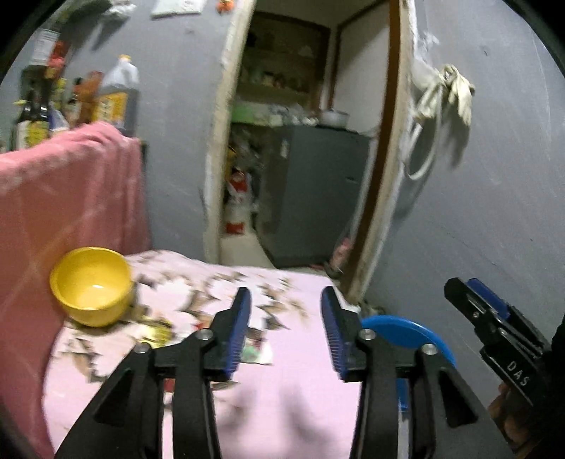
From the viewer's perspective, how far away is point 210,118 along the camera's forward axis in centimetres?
55.8

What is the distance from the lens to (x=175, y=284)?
0.309 m

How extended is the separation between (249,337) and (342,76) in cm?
190.8

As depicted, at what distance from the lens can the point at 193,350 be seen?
0.066 meters

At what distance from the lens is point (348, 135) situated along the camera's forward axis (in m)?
1.072

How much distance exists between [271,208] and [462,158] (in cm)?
105.4

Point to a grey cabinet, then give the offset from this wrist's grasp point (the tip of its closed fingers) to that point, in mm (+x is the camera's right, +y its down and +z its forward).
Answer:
(314, 191), offset (169, -288, 1020)

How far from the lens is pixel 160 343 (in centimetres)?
21.0

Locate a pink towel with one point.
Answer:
(67, 198)

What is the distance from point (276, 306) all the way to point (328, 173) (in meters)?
0.974

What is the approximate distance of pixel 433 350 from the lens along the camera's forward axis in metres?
0.061

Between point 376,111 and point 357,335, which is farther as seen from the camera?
point 376,111

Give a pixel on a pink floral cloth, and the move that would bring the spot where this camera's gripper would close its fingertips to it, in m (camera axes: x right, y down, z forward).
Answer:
(300,381), offset (0.020, 0.133, 0.082)

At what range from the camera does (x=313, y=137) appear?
1.014 metres

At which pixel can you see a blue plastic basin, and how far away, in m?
(410, 334), 0.433 m

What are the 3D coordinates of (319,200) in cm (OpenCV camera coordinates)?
(19.9, -20.7, 118.6)

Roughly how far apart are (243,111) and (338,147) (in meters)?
0.943

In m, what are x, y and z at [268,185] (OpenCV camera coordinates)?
(-0.100, -0.335, 1.369)

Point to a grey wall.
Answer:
(487, 212)

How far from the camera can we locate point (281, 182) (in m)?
1.137

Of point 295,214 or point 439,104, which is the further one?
point 295,214

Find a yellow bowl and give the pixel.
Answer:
(92,286)

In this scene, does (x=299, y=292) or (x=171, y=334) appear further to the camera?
(x=299, y=292)
